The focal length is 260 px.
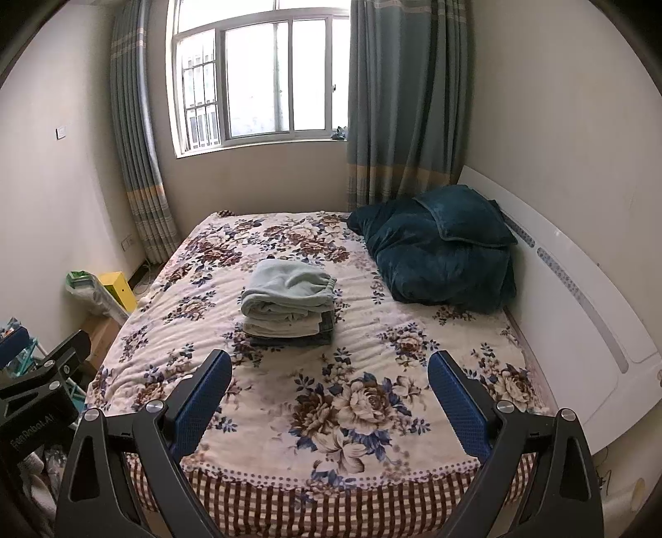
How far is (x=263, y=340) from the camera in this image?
0.867 metres

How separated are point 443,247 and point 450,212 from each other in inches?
7.98

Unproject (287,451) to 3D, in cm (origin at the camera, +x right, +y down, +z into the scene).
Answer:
(-11.1, 46.0, 56.4)

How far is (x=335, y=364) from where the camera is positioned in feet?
2.638

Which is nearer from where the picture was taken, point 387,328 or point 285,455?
point 285,455

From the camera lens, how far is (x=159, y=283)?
3.758ft

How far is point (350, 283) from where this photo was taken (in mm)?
1119

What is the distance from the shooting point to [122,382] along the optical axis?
663 millimetres

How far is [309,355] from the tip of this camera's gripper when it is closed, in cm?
73.6

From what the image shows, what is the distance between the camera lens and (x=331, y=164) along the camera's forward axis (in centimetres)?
171.0

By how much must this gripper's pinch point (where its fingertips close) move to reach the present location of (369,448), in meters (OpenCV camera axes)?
(0.108, 0.419, 0.446)

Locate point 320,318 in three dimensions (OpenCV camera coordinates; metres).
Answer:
(-0.026, 0.122, 0.790)

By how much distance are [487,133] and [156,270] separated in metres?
2.862

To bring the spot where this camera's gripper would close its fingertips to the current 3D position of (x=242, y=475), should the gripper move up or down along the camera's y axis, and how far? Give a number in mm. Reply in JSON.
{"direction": "down", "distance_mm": 474}

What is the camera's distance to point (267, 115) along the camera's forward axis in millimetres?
1609

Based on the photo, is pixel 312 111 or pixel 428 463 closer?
pixel 428 463

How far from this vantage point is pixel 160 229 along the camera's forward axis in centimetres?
184.4

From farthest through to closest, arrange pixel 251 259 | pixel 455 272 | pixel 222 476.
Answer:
pixel 251 259, pixel 455 272, pixel 222 476

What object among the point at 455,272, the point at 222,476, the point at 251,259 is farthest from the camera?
the point at 251,259

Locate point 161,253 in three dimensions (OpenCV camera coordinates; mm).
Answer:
(-1555, -247, 1989)

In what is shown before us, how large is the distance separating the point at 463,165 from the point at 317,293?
1.497 metres

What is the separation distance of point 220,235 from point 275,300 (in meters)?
0.975

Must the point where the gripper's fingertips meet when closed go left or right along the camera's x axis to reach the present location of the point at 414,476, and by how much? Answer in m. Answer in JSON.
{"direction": "right", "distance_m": 0.224}

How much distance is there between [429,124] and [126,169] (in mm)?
2353

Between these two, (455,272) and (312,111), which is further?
(312,111)

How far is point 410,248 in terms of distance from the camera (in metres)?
1.033

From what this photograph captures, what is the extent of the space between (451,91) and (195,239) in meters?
1.965
